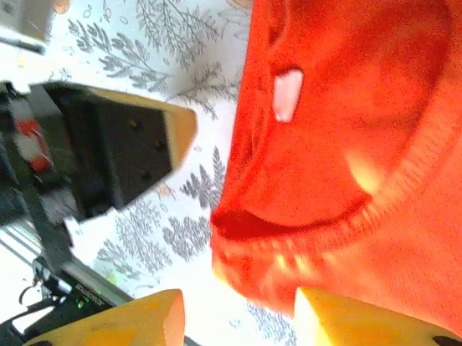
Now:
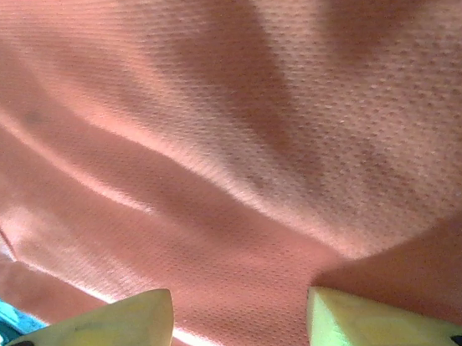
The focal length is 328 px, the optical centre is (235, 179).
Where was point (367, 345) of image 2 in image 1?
on the gripper
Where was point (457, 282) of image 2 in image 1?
out of view
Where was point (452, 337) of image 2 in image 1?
on the gripper
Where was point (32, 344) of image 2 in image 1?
on the gripper
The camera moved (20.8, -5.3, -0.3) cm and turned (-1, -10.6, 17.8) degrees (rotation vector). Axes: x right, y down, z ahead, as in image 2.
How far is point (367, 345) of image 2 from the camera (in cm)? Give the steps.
Same point in image 1: it moves with the camera, so can't triangulate
Estimated depth ≈ 6.0 cm
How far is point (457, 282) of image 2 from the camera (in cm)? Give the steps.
Same point in image 1: out of view, so can't triangulate
Estimated depth ≈ 7.2 cm
